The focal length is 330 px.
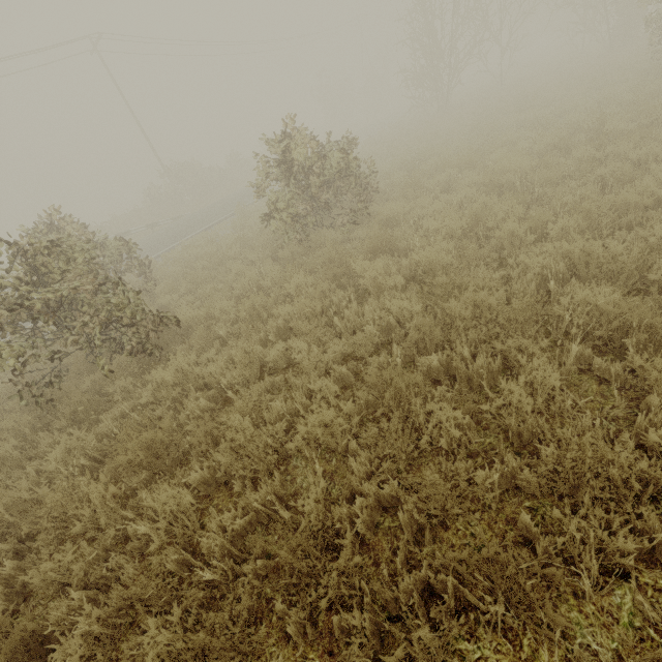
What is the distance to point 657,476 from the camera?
217 cm

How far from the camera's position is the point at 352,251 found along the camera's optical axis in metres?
6.69

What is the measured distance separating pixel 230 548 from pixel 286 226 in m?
6.85

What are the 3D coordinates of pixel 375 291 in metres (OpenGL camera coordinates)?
(0.75, 0.67, -5.55)

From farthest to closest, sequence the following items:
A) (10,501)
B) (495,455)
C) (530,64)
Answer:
1. (530,64)
2. (10,501)
3. (495,455)

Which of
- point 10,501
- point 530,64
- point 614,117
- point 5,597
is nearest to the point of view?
point 5,597

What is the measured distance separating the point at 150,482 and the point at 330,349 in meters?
2.68

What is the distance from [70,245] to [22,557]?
4.71 meters

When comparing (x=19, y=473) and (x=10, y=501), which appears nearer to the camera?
(x=10, y=501)

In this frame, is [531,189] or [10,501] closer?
[10,501]

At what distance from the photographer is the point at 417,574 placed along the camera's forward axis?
2184 mm

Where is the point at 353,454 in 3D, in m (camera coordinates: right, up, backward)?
(0.22, -1.23, -3.30)

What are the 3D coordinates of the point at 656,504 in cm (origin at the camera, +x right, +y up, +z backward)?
(226, -120, -230)

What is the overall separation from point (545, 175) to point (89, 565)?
30.2ft

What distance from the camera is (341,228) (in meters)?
8.38

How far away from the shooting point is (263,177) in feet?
27.8

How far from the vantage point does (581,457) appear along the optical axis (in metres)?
2.17

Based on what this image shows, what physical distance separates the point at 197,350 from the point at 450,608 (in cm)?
517

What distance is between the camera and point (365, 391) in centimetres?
384

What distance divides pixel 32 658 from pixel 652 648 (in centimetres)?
452

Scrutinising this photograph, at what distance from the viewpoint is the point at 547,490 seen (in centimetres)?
250
